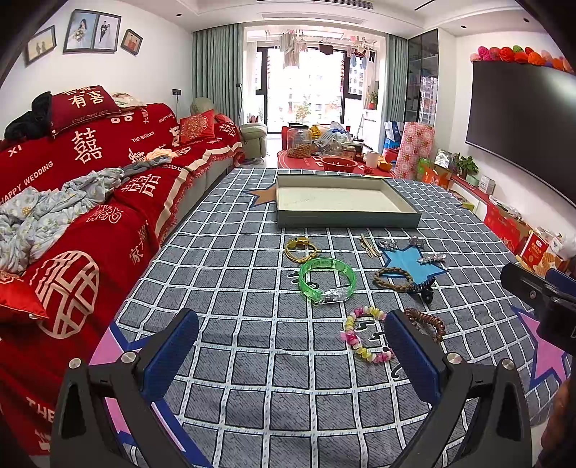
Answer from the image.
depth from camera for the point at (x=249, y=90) roughly 3.35 m
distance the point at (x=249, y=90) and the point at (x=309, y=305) roughly 4.37 m
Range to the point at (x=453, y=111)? roughly 1.87 m
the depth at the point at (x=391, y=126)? roughly 2.71 m
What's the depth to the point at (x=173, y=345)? roughly 0.08 m
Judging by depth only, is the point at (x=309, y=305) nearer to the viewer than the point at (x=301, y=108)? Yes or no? yes
